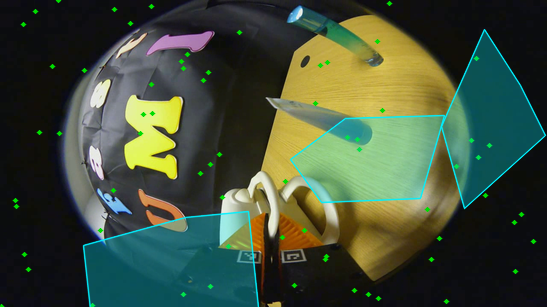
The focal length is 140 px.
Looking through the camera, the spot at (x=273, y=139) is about 44 cm away.
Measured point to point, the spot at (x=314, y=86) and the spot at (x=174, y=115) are 46 cm apart.
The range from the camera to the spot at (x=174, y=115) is 37 cm.
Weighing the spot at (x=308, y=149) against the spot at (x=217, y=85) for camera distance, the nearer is the spot at (x=308, y=149).
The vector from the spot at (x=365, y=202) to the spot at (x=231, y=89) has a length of 49 cm.
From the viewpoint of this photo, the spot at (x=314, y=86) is 25 cm away.
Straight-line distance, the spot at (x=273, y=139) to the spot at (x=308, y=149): 21 cm.
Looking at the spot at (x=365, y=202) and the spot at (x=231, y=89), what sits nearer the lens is the spot at (x=365, y=202).
